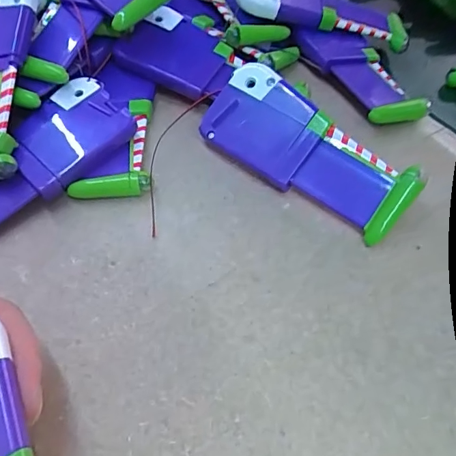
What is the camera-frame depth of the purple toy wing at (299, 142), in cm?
23.9
